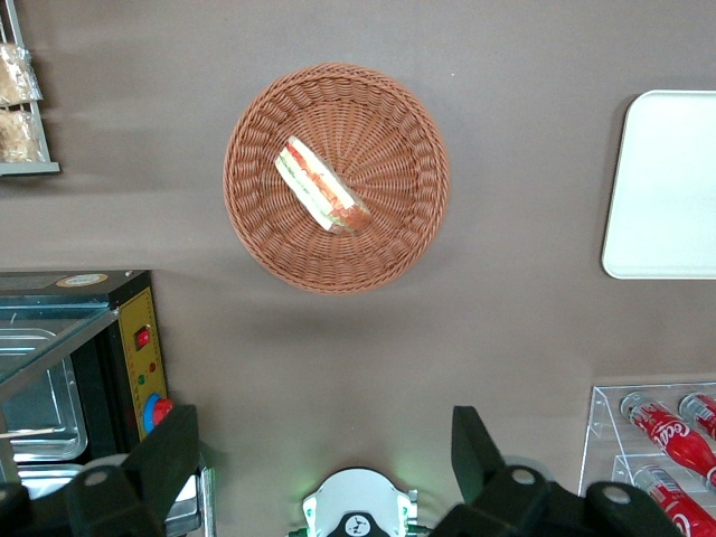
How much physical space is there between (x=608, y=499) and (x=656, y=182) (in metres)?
0.668

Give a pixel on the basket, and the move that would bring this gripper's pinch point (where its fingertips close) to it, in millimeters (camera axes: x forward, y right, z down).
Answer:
(397, 239), offset (451, 64, -101)

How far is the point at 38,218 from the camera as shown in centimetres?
62.2

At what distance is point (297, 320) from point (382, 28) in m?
0.426

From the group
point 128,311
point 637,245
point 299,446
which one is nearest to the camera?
point 128,311

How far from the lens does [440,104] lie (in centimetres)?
58.9

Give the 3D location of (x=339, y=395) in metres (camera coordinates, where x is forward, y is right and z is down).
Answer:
(0.710, -0.035, 0.198)

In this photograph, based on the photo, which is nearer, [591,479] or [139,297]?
[139,297]

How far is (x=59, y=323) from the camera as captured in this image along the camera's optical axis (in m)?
0.510

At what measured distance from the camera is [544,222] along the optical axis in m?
0.636

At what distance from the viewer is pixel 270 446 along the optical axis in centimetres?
73.5

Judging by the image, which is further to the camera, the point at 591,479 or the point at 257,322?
the point at 591,479

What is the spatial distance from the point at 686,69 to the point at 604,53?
0.115 metres

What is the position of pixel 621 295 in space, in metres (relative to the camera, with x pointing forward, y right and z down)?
(0.669, 0.404, 0.034)

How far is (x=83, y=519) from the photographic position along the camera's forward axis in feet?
0.290

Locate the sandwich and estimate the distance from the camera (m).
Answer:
(321, 186), 0.521 m

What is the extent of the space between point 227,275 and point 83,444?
29.3cm

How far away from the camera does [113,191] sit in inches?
24.16

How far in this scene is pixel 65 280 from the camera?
591 mm
